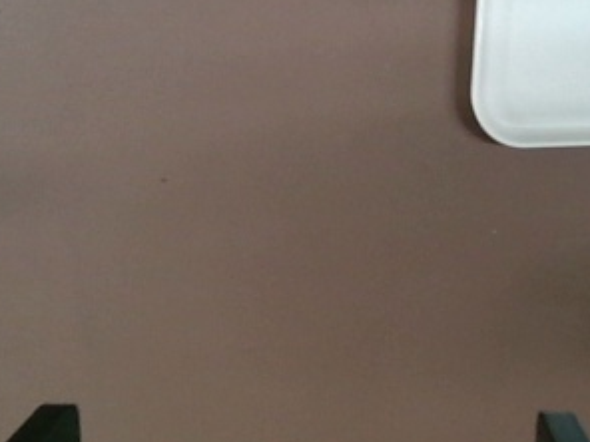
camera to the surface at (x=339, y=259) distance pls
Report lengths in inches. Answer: 18.4 inches
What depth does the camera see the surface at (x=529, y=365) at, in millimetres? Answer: 506 millimetres
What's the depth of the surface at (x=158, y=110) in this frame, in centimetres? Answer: 42.4 centimetres
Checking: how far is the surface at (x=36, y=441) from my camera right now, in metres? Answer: 0.140 metres
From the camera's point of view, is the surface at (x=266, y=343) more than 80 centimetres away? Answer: no
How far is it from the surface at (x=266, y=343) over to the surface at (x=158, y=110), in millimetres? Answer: 158 millimetres
